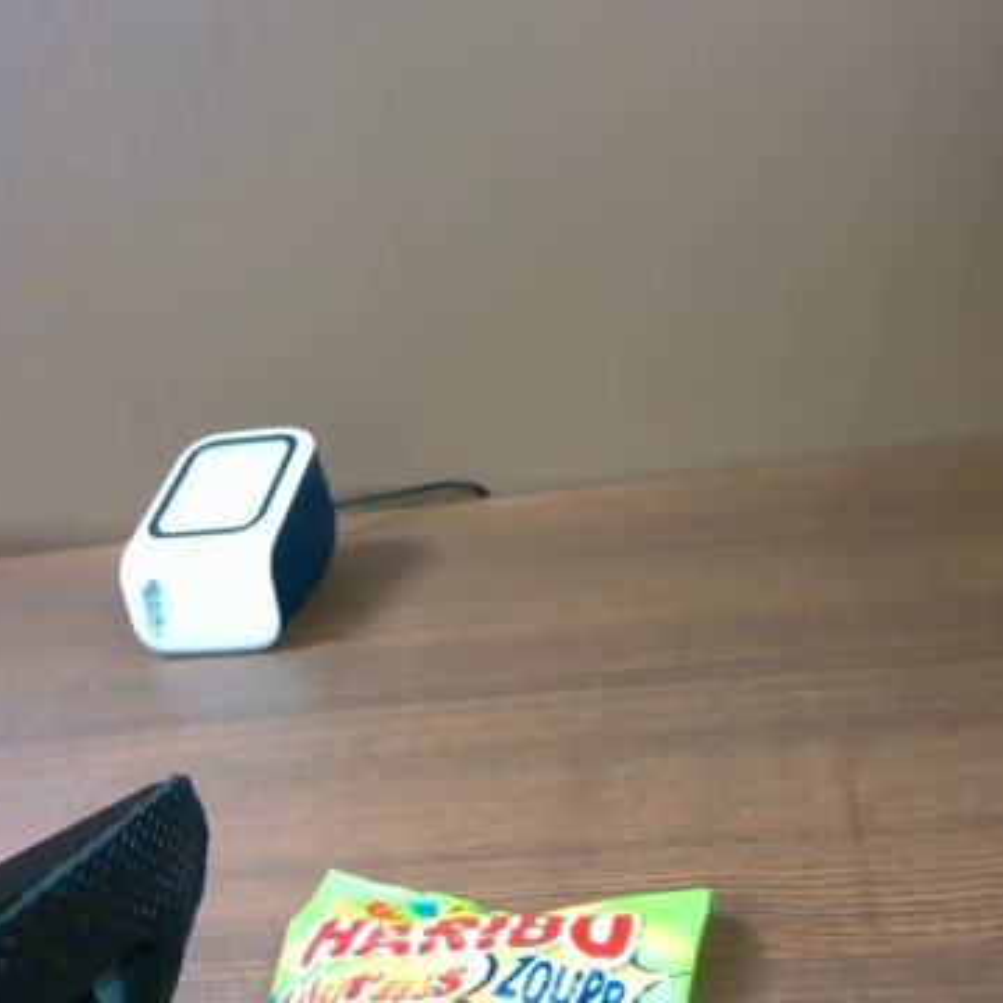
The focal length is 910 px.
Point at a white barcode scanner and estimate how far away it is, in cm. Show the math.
Position in the image: (235, 541)
Endpoints: (132, 541), (332, 541)
Apparent size = 332 - 132 = 200 px
Real size: about 10.9 cm
Depth = focal length * real size / apparent size = 910 * 10.9 / 200 = 49.6 cm
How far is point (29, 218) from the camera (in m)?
0.569
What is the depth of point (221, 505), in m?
0.506
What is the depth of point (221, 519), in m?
0.498
